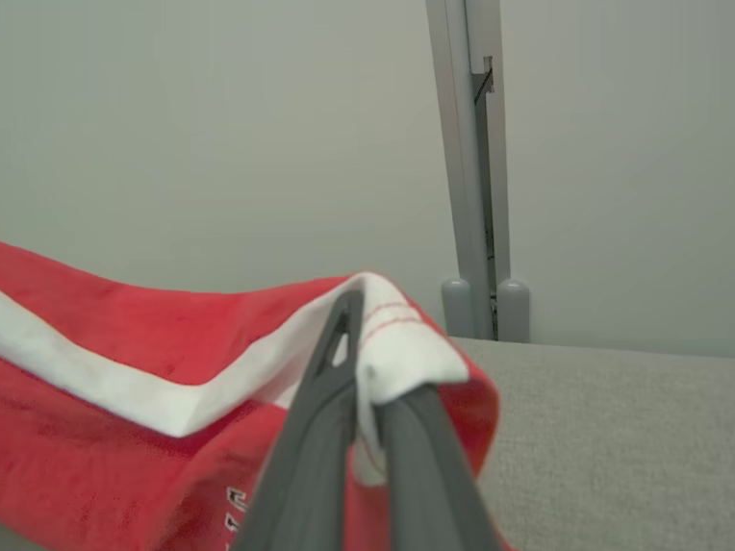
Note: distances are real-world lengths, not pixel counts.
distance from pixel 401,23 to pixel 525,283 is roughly 0.320 m
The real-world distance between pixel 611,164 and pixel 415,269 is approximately 0.257 m.
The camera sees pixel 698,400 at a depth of 0.249 m.
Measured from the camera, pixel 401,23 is 0.461 m away.
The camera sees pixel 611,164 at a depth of 0.459 m.
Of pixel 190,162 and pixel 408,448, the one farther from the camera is pixel 190,162.
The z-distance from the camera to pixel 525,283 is 0.567 m.
